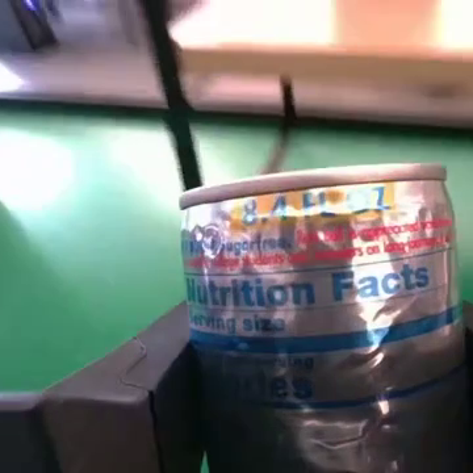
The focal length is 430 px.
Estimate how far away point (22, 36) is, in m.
3.078
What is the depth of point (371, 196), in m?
0.065
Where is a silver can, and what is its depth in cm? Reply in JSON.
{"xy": [318, 309], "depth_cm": 6.3}
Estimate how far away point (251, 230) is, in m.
0.066
